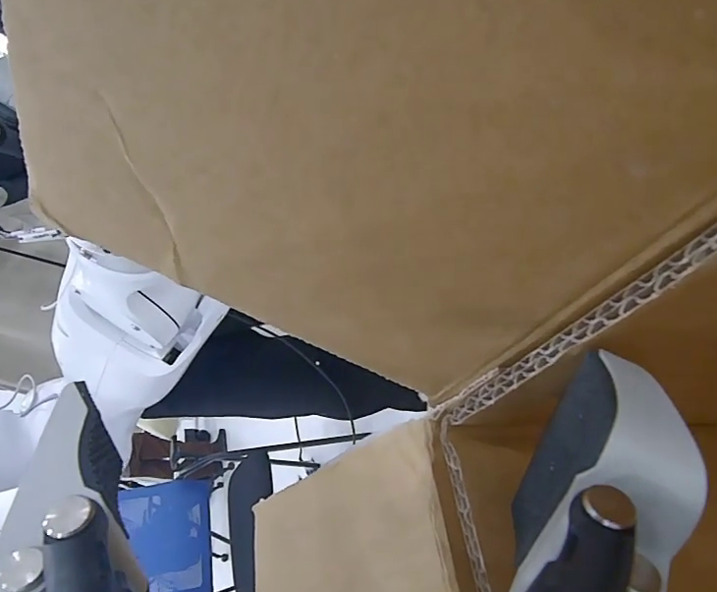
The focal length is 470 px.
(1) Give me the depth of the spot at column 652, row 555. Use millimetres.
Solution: Its depth is about 77 millimetres.
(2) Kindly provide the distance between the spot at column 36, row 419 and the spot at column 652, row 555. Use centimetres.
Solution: Roughly 55.6 centimetres in a straight line.
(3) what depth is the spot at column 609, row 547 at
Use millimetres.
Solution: Somewhere near 69 millimetres.
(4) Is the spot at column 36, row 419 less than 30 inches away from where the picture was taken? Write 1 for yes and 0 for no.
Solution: 1
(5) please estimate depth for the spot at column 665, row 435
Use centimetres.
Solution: Approximately 8.4 centimetres.
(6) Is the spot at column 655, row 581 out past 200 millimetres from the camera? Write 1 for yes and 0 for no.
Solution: 0
